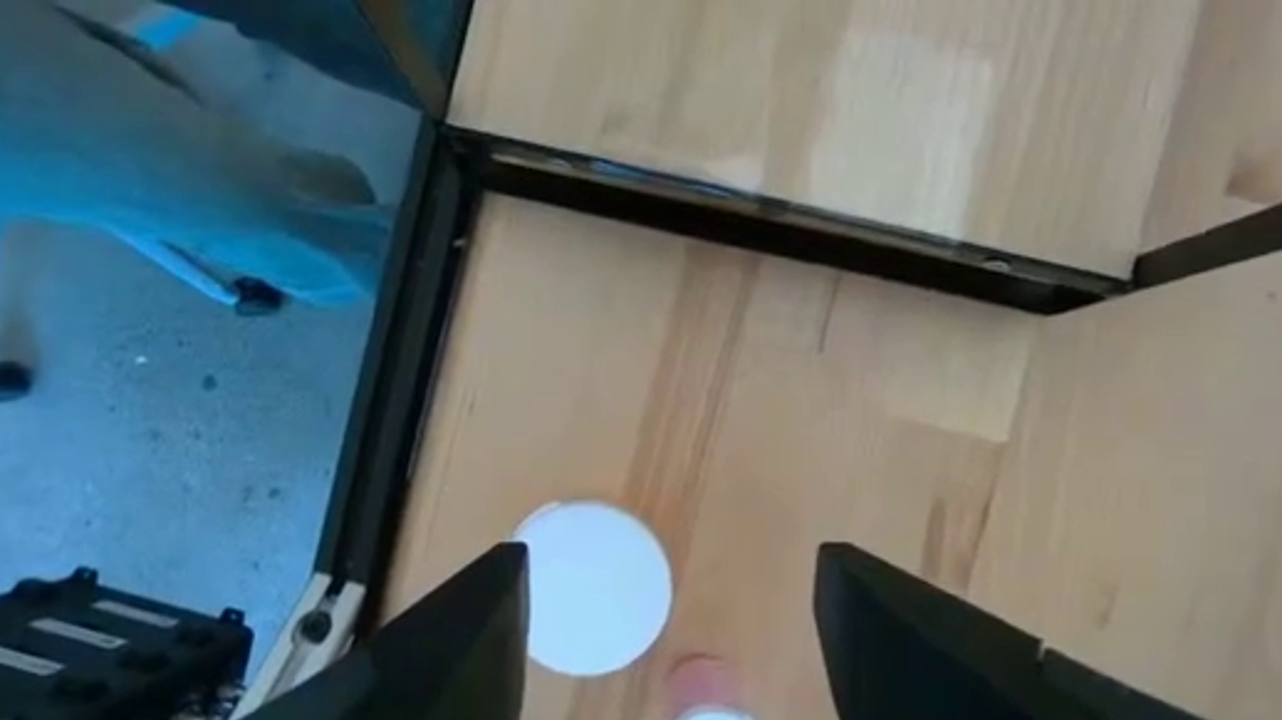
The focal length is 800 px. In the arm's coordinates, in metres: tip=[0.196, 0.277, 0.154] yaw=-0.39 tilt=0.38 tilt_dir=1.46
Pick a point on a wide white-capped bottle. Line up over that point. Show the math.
Wide white-capped bottle: at (592, 590)
Going straight down, the gripper lands at: (698, 498)
Error right in the image ≈ -0.027 m
Error up in the image ≈ -0.020 m
Image right, in the arm's axes = (cos(yaw), sin(yaw)) = (cos(-0.39), sin(-0.39)) = (0.925, -0.380)
Image up, in the arm's axes = (-sin(yaw), cos(yaw)) = (0.380, 0.925)
Move = error right × image right + error up × image up = -0.027 × (0.925, -0.380) + (-0.020) × (0.380, 0.925) = (-0.033, -0.008) m
New position = tip + move = (0.196, 0.277) + (-0.033, -0.008) = (0.163, 0.269) m
Distance to move = √((-0.033)² + (-0.008)²) = 0.034 m
Lined up before moving (within 0.02 m)? 0.034 ≥ 0.02, so no
